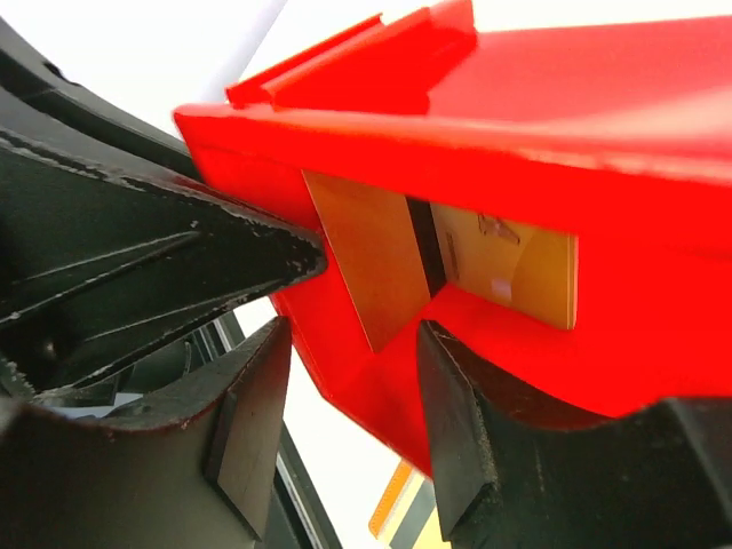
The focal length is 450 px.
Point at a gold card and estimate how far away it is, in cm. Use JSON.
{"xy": [540, 263], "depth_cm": 14.1}
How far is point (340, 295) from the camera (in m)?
0.154
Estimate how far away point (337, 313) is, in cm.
15.6
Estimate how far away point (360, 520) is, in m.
0.290
